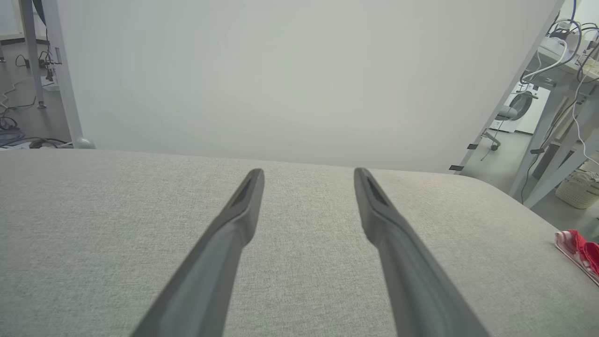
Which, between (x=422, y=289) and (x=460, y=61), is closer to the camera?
(x=422, y=289)

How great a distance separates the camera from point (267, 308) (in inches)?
7.65

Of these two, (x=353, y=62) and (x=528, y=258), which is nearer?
(x=528, y=258)

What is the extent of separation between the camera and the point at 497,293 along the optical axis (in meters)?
0.261

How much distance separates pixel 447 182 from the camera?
52.8 centimetres

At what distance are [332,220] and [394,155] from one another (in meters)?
0.541

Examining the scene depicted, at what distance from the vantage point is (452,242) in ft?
1.058

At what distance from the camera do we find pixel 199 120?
0.588m

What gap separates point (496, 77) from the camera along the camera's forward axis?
67.1cm

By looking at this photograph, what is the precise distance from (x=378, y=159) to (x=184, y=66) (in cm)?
62.0

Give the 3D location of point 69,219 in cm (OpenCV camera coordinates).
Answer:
(-23.7, 6.1, 22.4)

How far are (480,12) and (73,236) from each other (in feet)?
2.942

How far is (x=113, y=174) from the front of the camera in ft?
0.987

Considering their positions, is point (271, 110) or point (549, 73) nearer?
point (271, 110)

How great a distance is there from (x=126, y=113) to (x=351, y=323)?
641 millimetres

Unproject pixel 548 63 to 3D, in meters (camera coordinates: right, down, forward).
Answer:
(0.895, -0.348, 0.765)

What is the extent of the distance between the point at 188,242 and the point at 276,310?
11.1 centimetres

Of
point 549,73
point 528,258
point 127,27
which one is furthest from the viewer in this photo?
point 549,73

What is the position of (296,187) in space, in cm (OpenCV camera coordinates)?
(-0.3, 4.2, 36.1)

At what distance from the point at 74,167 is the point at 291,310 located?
0.339 m

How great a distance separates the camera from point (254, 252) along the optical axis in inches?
9.39

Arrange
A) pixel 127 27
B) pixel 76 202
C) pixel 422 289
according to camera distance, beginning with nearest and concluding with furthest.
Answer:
pixel 422 289
pixel 76 202
pixel 127 27

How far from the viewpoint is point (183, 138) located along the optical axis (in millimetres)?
605
